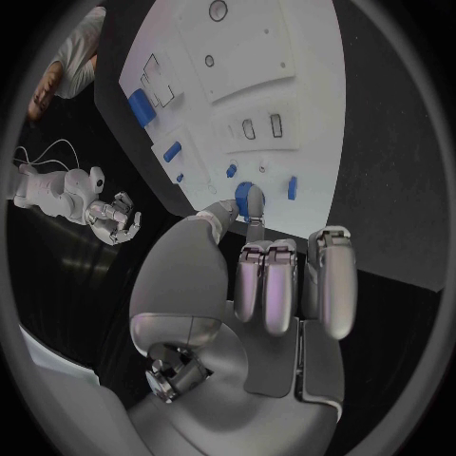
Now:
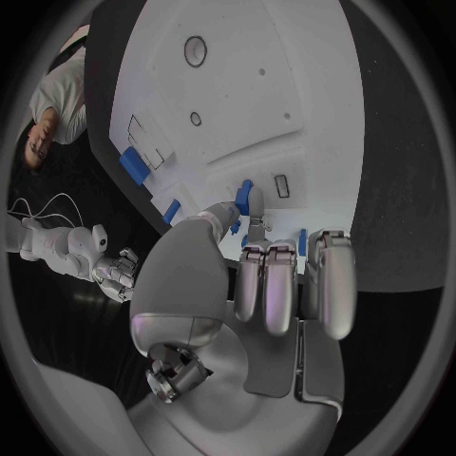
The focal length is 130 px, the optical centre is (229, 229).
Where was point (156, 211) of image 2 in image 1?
[154, 159]
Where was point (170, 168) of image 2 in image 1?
[176, 109]
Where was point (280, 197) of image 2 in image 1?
[274, 136]
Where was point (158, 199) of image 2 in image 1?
[159, 144]
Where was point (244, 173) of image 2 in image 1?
[245, 113]
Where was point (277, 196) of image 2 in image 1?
[272, 135]
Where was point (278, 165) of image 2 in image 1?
[274, 106]
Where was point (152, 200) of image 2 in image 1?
[152, 147]
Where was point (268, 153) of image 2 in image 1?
[266, 96]
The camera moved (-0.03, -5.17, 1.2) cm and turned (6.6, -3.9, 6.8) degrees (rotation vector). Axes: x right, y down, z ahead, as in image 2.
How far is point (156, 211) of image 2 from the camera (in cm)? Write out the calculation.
Same point in image 1: (154, 159)
Lens distortion: too large to triangulate
Estimated depth ~ 34.7 cm
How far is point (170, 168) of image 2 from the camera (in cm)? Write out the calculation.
Same point in image 1: (176, 109)
Lens distortion: too large to triangulate
Estimated depth ~ 18.2 cm
